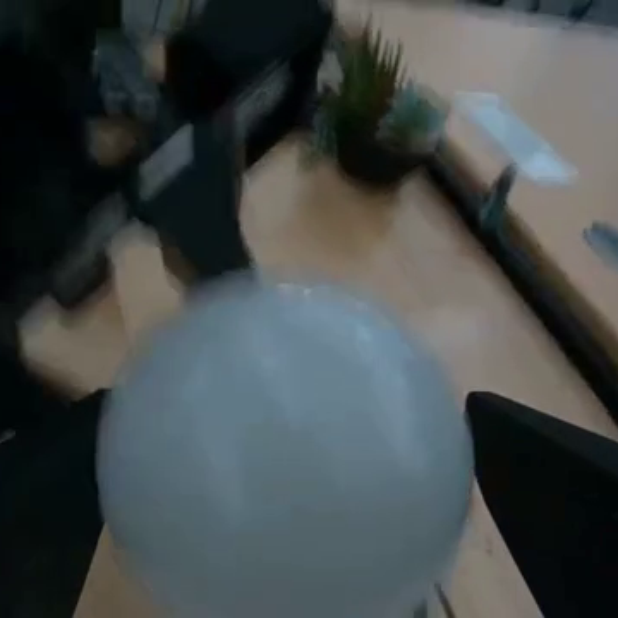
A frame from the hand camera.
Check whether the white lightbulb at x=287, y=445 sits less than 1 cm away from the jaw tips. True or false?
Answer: False.
